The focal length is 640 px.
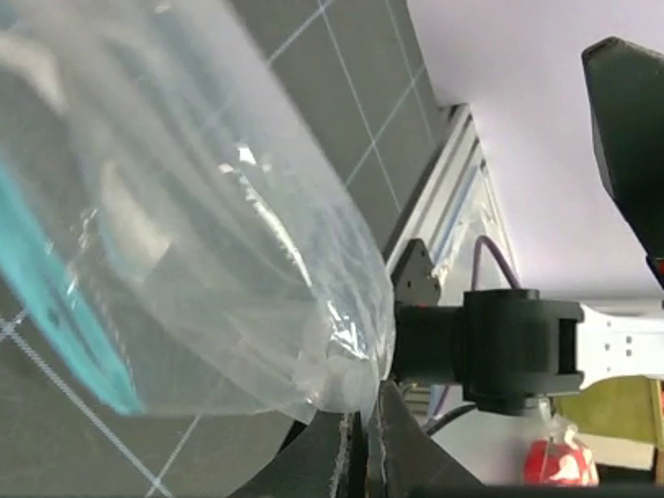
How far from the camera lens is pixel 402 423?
10.2 cm

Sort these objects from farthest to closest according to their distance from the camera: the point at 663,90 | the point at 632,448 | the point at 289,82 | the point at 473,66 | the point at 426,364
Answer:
the point at 632,448
the point at 473,66
the point at 426,364
the point at 289,82
the point at 663,90

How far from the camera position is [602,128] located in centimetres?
24.7

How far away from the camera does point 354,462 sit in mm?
90

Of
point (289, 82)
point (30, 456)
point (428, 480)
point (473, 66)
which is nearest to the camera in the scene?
point (428, 480)

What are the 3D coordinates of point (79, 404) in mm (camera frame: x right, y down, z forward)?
(-110, 68, 281)

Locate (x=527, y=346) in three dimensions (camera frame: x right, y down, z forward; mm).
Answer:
(131, 66, 418)

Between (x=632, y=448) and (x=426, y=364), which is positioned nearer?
(x=426, y=364)

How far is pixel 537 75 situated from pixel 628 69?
0.42 metres

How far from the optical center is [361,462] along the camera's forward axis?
0.298ft

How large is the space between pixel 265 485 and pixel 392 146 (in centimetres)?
48.9

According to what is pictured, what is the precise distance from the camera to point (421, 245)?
559 millimetres

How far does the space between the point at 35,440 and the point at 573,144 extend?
589 millimetres

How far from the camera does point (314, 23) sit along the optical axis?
456 millimetres

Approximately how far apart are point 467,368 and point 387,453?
1.219 feet

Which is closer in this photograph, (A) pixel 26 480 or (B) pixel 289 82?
(A) pixel 26 480

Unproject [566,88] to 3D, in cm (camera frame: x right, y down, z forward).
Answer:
(23.3, -15.8, 63.2)

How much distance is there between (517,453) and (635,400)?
8.66 inches

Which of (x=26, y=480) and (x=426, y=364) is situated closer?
(x=26, y=480)

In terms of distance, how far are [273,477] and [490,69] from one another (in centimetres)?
62.3

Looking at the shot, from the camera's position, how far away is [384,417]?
4.18 inches

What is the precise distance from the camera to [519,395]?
0.42 meters

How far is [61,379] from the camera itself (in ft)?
0.90
